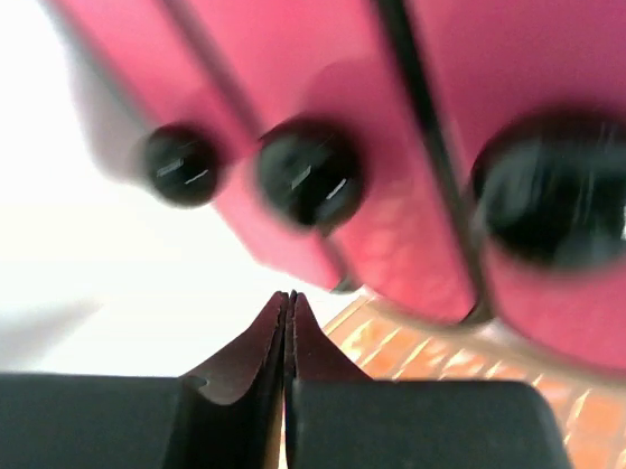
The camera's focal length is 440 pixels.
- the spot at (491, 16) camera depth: 67 mm
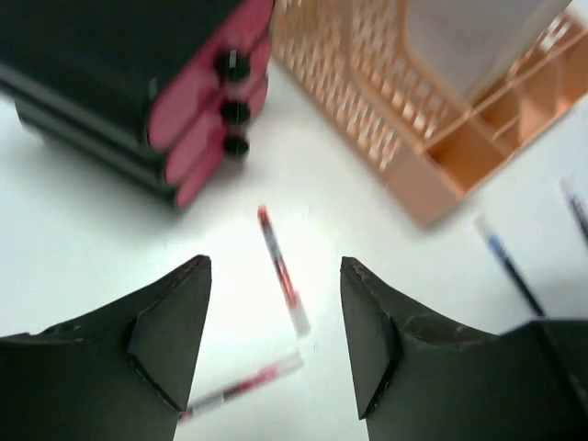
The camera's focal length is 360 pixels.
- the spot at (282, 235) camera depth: 406 mm
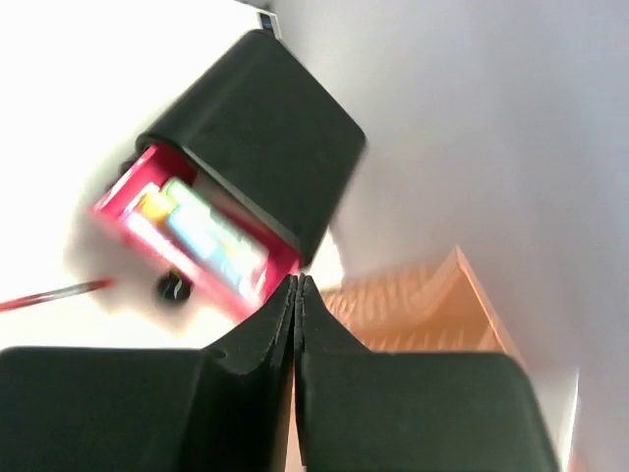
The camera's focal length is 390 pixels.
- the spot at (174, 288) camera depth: 311 mm
